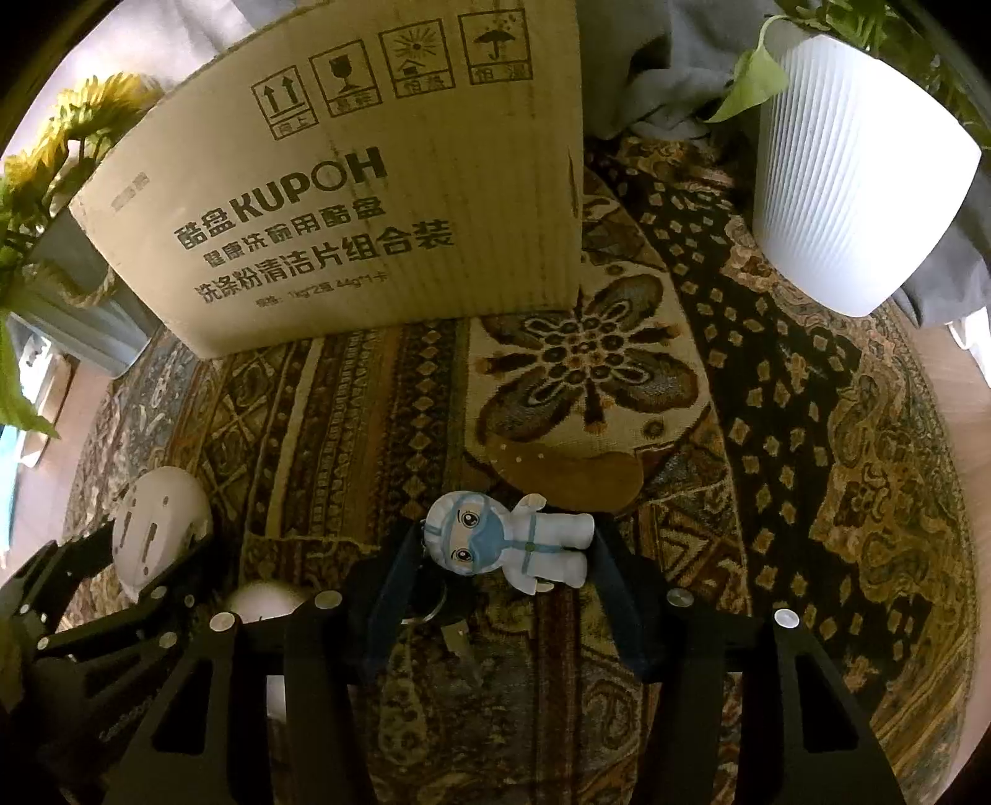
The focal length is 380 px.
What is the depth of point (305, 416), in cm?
15.8
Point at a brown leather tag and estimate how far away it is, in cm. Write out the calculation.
Location: (570, 477)
Endpoints: (492, 467), (642, 487)
Span in the image = sqrt((642 - 492)^2 + (487 - 467)^2) = 151 px
Physical span: about 5.4 cm
Depth = focal length * physical span / span in the image = 380 * 5.4 / 151 = 13.6 cm
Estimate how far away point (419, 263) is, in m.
0.14
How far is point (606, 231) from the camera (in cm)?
19.2
